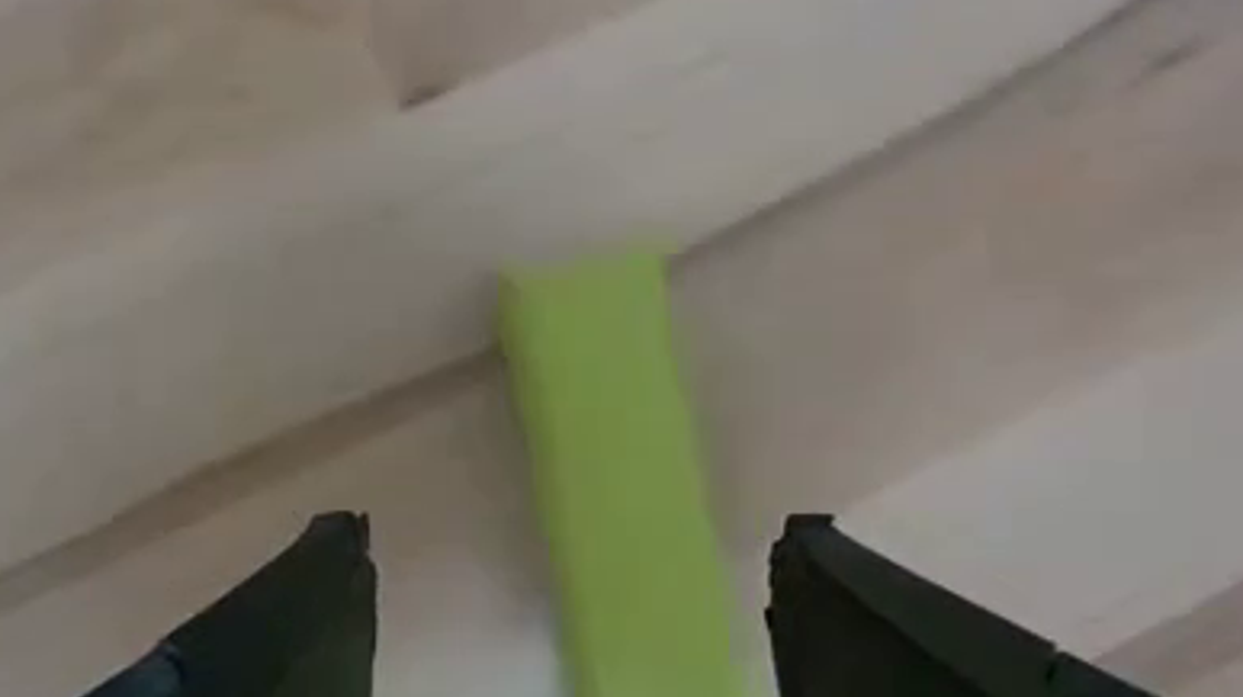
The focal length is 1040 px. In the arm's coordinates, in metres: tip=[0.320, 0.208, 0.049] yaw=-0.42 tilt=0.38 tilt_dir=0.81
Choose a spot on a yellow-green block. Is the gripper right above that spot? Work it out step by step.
Yellow-green block: pixel (653, 653)
Spot straight below the gripper: (501, 504)
Gap right in the image ~ 0.020 m
Gap up in the image ~ -0.021 m
Image right, in the arm's axes = (cos(yaw), sin(yaw)) = (cos(-0.42), sin(-0.42)) = (0.913, -0.408)
Image up, in the arm's axes = (-sin(yaw), cos(yaw)) = (0.408, 0.913)
Move = gap right * image right + gap up * image up = 0.020 * (0.913, -0.408) + (-0.021) * (0.408, 0.913) = (0.010, -0.027) m
Target = tip + move = (0.320, 0.208) + (0.010, -0.027) = (0.330, 0.181) m
Distance to move = sqrt(0.010**2 + (-0.027)**2) = 0.029 m
Lined up (within 0.02 m)? 0.029 >= 0.02, so no
